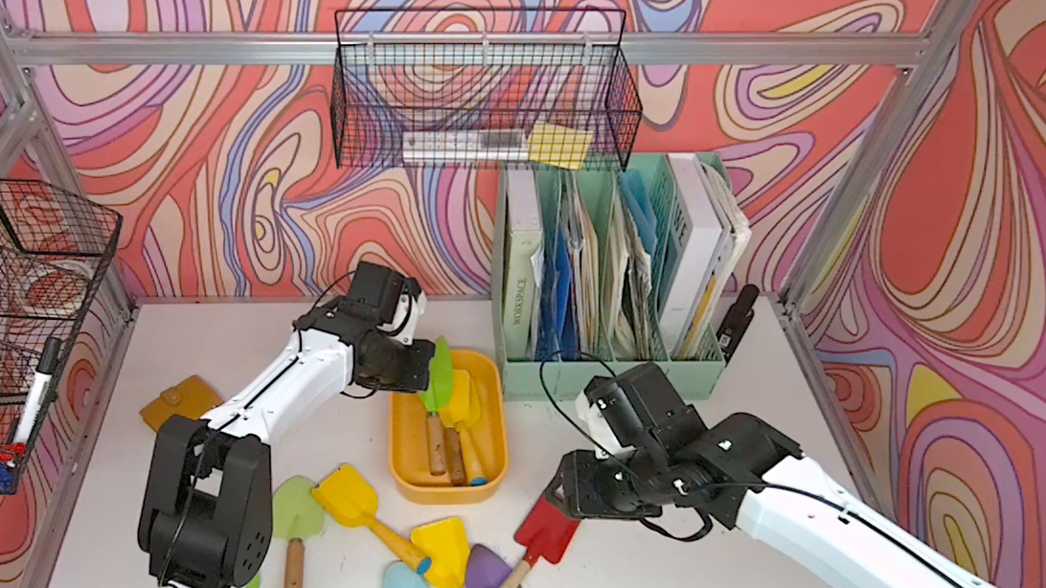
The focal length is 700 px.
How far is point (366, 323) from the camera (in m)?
0.74
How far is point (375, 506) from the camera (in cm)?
98.1
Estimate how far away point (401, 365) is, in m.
0.87
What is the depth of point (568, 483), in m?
0.72
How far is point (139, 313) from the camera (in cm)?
122.6
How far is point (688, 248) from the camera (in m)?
0.97
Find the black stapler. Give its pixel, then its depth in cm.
(739, 315), 117.1 cm
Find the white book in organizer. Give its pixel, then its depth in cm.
(709, 261), 98.7 cm
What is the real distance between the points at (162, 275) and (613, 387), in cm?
88.8
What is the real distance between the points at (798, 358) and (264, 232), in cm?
90.7
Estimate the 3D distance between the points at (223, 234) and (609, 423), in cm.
77.6
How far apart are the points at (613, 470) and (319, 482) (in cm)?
46.4
